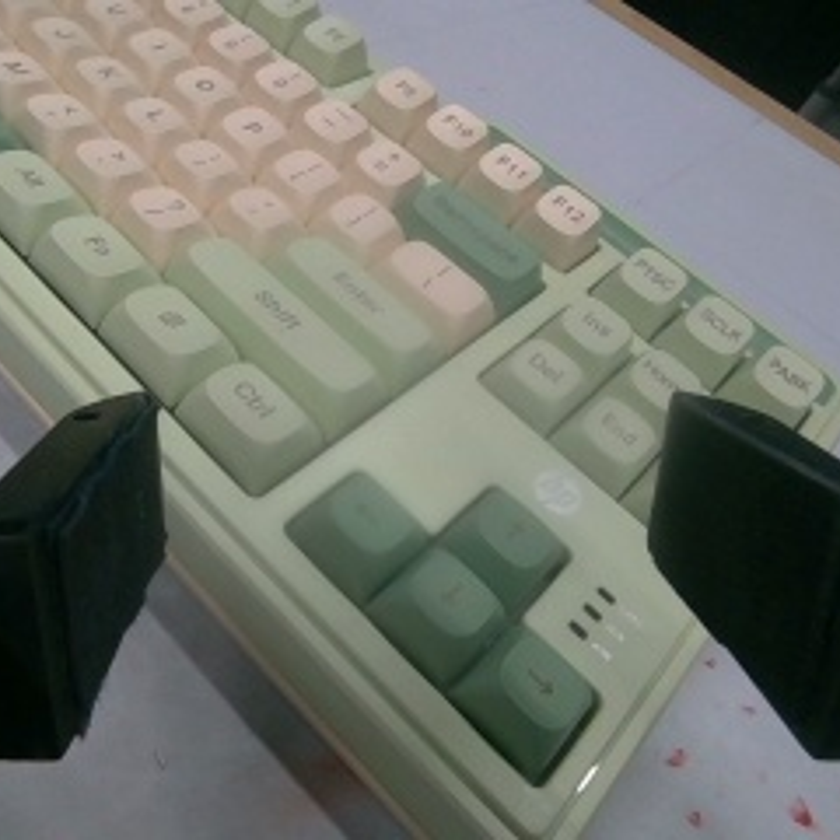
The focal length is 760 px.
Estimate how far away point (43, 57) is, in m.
0.19
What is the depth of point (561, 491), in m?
0.15
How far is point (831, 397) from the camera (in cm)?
18.6
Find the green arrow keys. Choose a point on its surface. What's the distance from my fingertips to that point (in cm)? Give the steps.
Where the fingertips would meet: pixel (408, 464), depth ≈ 11.2 cm
Green arrow keys: pixel (449, 607), depth ≈ 12.3 cm
Forward = object depth − fingertip depth = 12.3 − 11.2 = 1.1 cm
Right of the fingertips ≈ 0.8 cm
Down from the fingertips ≈ 2.4 cm
Distance = √(forward² + right² + down²) = √(1.1² + 0.8² + 2.4²) = 2.8 cm
